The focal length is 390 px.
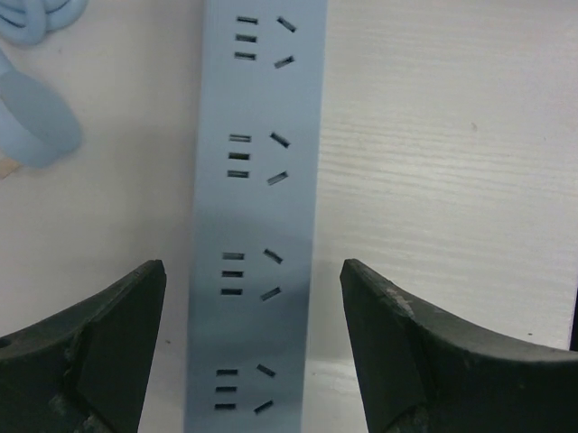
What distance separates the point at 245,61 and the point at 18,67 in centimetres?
10.9

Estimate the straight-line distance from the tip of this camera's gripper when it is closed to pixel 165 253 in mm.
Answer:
45

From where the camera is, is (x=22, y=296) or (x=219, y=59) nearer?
(x=219, y=59)

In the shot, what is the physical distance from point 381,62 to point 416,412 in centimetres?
14.0

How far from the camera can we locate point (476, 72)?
0.568ft

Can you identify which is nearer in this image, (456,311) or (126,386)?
(126,386)

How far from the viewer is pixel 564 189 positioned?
0.575ft

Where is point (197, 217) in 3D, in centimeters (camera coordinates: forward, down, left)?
(13.6, 0.1, 3.3)

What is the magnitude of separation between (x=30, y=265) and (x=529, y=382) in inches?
7.29

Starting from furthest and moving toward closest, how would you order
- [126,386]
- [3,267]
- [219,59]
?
[3,267], [219,59], [126,386]

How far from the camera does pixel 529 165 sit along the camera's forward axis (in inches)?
6.86

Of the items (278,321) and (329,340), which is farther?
(329,340)

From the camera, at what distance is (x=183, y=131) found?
0.168 meters

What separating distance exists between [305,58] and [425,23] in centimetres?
6.5

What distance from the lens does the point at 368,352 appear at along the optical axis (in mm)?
114

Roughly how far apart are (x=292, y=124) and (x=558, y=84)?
0.120 meters

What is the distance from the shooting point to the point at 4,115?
0.132 metres

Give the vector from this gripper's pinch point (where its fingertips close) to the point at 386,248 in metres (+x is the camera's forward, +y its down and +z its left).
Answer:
(0.023, -0.005, -0.056)

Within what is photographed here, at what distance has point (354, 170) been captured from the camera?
17.1 cm

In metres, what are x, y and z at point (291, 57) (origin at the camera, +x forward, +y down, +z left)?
(0.143, -0.058, -0.001)

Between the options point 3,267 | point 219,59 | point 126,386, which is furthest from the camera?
point 3,267

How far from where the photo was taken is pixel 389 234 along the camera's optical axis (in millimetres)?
172

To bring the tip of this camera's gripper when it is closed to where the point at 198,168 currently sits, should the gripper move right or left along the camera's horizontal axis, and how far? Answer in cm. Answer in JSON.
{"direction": "left", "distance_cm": 1.8}

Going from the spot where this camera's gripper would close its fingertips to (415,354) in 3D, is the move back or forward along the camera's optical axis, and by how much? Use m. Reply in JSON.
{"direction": "back", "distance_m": 0.067}

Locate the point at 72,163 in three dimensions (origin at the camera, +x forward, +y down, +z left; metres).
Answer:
(0.165, -0.023, 0.096)

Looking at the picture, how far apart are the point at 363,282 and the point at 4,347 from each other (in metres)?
0.090

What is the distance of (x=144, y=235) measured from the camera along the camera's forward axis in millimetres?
167
